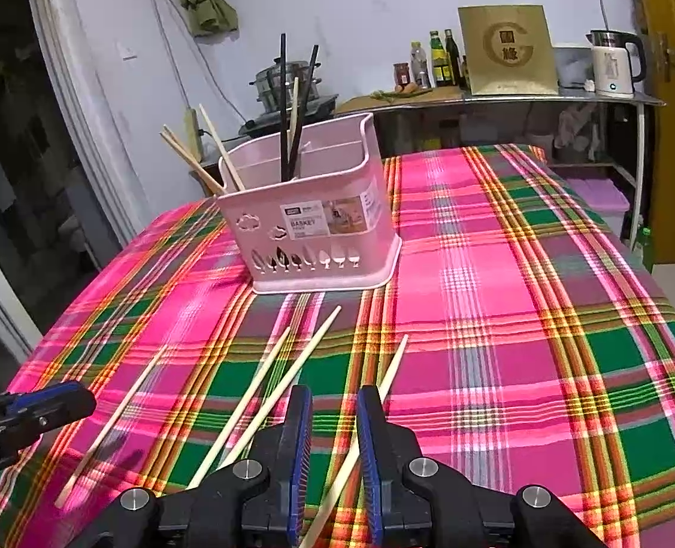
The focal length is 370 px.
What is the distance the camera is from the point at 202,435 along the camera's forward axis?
0.23 meters

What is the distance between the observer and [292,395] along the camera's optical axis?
11.0 cm

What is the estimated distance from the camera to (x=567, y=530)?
0.161 ft

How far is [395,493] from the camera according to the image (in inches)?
2.70

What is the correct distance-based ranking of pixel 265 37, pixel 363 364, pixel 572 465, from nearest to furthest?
pixel 572 465 < pixel 363 364 < pixel 265 37

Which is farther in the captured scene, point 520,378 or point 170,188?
point 170,188

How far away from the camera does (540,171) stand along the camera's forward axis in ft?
1.52

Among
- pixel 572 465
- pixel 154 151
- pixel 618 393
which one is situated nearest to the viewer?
pixel 572 465

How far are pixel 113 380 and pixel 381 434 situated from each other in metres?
0.33

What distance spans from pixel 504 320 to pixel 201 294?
1.041ft

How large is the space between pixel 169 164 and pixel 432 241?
4.122 ft

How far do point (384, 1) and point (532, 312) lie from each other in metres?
1.57

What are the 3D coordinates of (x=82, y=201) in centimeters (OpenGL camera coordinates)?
(-134.2, 41.7, -159.3)

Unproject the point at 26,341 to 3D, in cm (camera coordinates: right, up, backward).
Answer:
(-92.9, -17.7, -79.5)

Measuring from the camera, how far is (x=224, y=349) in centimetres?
31.0

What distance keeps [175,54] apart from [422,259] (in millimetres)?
1519

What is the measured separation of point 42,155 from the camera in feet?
7.16

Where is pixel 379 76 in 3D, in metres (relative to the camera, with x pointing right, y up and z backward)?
(0.187, 0.884, -1.467)

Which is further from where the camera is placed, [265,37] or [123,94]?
[265,37]

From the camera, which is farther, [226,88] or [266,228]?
[226,88]

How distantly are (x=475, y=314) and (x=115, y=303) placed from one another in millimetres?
468

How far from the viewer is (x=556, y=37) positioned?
1.12 meters

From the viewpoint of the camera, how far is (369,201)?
0.978 feet
